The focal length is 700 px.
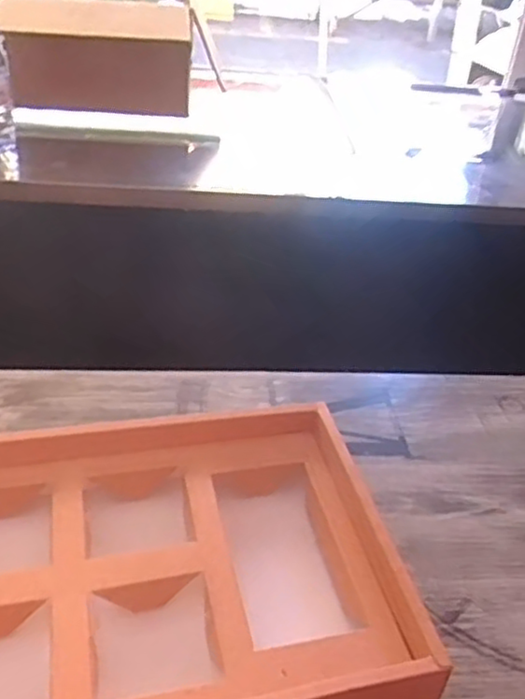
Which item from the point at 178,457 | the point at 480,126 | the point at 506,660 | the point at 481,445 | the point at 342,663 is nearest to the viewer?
the point at 342,663

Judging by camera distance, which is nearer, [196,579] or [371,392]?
[196,579]

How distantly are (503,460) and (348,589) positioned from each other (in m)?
0.253

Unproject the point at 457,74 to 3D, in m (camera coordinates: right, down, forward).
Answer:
(0.733, -1.034, 2.590)

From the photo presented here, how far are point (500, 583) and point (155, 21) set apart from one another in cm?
93.6

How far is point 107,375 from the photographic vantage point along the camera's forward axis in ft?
2.555

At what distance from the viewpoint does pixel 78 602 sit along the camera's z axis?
51.6 centimetres

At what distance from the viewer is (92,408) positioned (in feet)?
2.429

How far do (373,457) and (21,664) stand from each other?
371mm

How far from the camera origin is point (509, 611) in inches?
22.41

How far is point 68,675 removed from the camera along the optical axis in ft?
1.544

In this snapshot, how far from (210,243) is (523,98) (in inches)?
41.69

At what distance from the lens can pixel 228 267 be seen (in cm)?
162.5

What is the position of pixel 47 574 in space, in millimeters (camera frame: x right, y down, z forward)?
(-163, 170, 536)

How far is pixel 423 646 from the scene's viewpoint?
0.473 meters

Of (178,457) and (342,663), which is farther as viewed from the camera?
(178,457)

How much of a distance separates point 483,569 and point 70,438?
14.79 inches

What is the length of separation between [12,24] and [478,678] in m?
1.070

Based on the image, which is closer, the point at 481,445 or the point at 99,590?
the point at 99,590

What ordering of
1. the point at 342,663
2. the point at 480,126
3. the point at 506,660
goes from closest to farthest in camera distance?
the point at 342,663 → the point at 506,660 → the point at 480,126

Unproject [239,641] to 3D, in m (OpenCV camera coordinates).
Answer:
(-0.016, 0.206, 0.497)

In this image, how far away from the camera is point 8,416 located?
725 mm

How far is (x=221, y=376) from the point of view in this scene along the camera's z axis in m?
0.800
